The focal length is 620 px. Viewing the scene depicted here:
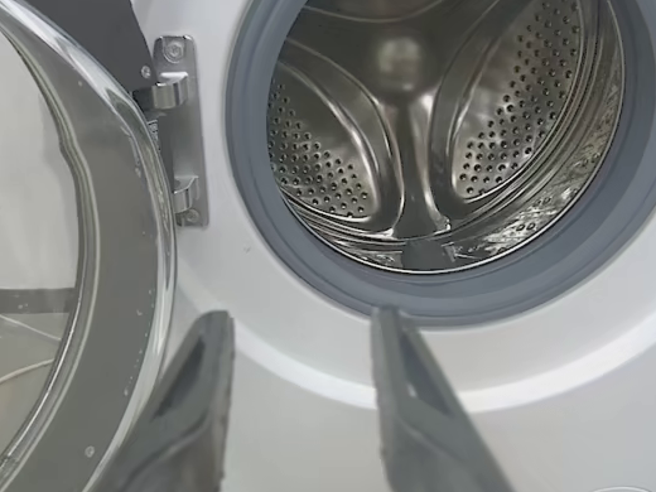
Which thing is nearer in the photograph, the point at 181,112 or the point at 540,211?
the point at 181,112

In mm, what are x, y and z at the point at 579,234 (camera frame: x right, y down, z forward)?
(204, -9, 511)

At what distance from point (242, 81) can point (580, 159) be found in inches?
11.21

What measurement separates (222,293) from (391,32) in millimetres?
440

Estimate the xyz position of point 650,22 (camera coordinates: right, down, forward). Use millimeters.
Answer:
(218, -152, 432)

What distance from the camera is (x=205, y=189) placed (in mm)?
478

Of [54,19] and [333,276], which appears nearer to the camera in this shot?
[54,19]

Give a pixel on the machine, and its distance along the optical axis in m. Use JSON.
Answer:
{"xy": [522, 447], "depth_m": 0.563}

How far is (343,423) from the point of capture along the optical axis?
0.550 meters

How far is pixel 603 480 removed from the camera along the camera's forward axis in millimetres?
580

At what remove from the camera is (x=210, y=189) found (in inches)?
18.92

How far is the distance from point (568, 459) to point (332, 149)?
470 millimetres

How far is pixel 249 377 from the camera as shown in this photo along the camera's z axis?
52.6 cm

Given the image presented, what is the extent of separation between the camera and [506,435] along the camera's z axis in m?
0.554

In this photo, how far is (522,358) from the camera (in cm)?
54.1

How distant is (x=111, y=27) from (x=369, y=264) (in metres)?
0.287

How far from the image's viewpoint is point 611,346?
0.532 m

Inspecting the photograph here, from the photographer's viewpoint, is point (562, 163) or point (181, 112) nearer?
point (181, 112)
